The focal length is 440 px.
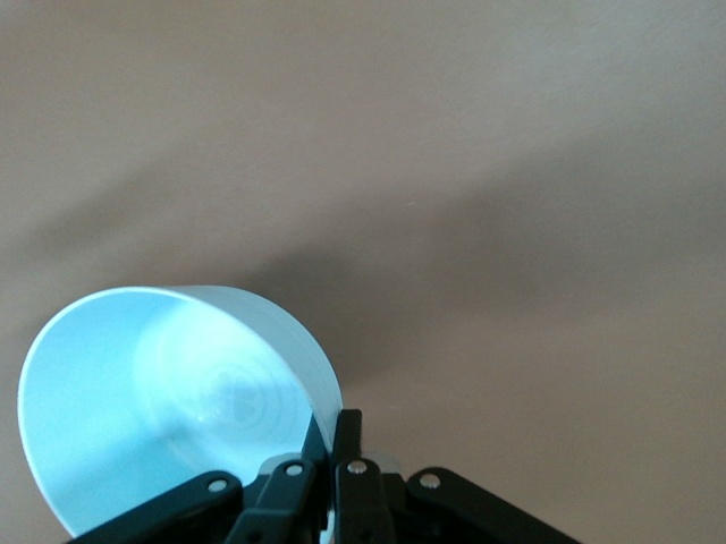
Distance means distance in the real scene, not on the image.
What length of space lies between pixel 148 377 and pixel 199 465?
4.7 cm

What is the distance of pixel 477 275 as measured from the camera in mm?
327

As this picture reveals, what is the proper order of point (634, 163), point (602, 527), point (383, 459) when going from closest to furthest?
1. point (383, 459)
2. point (634, 163)
3. point (602, 527)

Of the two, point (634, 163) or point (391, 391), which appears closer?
point (634, 163)

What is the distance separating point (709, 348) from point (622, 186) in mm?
131

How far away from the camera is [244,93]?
33.0 centimetres

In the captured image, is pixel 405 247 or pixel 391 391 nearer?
pixel 405 247

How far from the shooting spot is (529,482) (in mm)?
365

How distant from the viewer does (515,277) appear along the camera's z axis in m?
0.321

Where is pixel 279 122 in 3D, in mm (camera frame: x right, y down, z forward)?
(-65, -114, 330)

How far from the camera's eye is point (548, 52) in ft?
0.907

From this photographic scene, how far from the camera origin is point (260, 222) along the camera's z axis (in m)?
0.357

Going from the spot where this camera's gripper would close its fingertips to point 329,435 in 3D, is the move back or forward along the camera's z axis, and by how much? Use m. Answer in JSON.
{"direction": "back", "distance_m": 0.023}

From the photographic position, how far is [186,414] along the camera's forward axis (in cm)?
20.1

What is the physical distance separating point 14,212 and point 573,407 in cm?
51.8

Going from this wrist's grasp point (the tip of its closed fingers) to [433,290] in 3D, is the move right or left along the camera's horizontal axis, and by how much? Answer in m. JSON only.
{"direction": "right", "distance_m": 0.063}

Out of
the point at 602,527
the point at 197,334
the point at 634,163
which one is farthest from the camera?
the point at 602,527

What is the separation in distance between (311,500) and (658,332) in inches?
11.66

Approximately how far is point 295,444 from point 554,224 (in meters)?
0.225

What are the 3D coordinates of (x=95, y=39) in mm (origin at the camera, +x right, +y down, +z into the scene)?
(-214, -186, 345)

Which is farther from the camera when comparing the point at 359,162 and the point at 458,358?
the point at 458,358

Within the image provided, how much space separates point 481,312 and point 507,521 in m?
0.249

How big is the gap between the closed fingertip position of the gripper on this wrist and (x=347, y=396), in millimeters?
223

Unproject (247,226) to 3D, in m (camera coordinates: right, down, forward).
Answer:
(-0.097, -0.039, 0.361)

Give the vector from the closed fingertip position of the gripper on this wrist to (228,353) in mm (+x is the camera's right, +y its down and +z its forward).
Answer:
(-49, -25, 26)

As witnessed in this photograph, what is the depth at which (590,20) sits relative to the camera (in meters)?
0.266

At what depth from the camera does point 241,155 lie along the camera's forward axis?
0.345 metres
